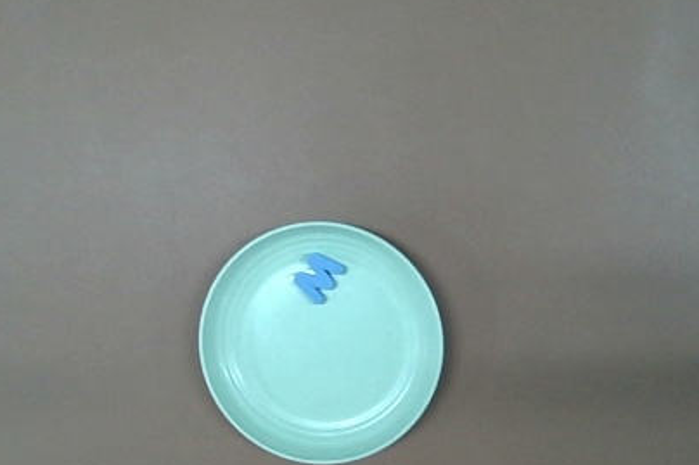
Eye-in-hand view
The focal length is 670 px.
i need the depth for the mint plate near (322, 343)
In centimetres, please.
56.3 centimetres
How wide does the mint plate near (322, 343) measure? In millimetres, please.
200 millimetres
